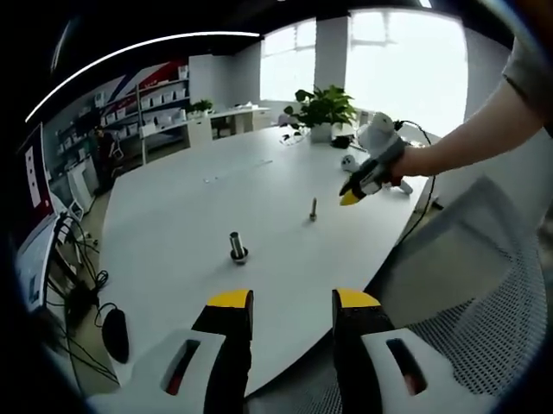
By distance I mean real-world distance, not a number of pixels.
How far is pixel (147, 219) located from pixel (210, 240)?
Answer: 25.8 cm.
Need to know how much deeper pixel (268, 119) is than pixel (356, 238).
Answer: 293.6 cm.
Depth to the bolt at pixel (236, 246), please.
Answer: 31.0 cm.
